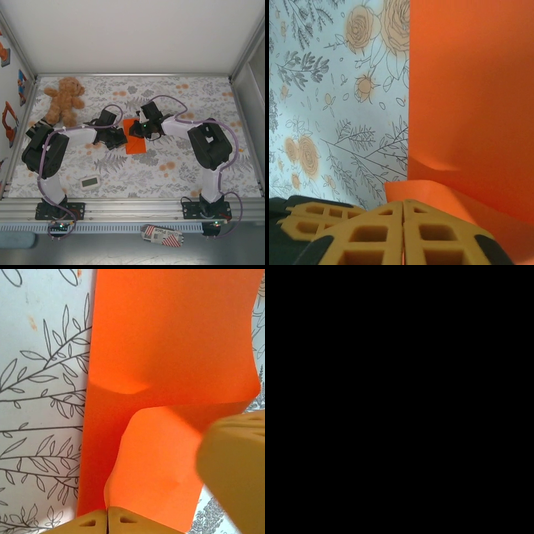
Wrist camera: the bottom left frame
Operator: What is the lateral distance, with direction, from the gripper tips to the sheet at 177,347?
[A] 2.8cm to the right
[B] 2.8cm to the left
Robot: A
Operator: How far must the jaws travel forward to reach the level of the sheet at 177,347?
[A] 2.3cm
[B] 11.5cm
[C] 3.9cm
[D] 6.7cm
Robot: C
